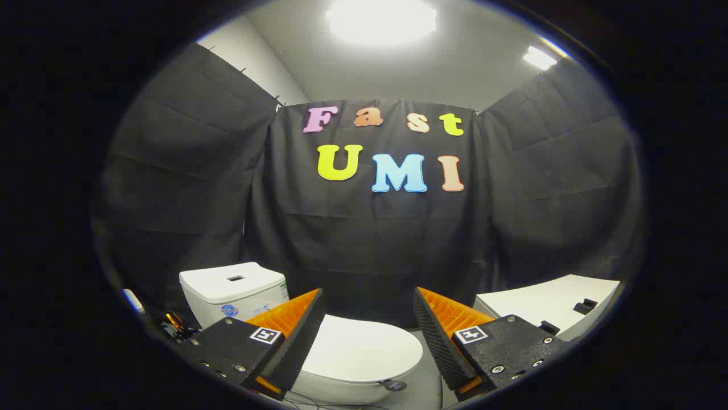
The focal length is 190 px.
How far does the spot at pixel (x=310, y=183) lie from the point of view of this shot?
117.2 cm
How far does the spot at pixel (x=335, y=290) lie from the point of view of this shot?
110.2 cm
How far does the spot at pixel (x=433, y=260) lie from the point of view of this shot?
114.2 cm
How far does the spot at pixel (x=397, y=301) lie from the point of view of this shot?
111.1 cm
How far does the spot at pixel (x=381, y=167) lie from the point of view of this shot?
119.7 cm
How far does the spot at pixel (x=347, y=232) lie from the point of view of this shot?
114.6 cm
